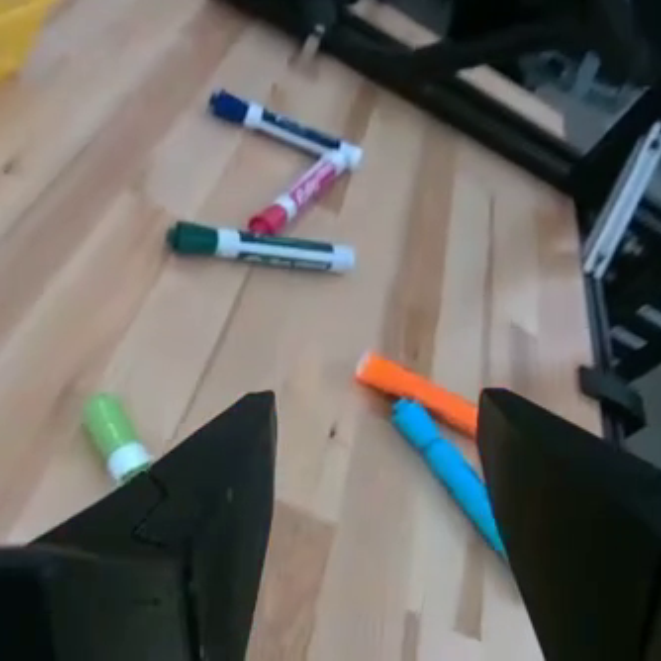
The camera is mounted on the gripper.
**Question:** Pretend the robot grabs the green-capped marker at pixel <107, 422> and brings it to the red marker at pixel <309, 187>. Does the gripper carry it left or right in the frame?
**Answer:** right

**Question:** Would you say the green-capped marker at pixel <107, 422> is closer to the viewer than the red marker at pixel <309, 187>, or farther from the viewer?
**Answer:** closer

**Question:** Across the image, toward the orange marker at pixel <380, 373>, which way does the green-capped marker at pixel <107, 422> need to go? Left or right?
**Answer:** right

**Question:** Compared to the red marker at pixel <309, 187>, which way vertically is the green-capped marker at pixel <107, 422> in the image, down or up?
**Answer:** down

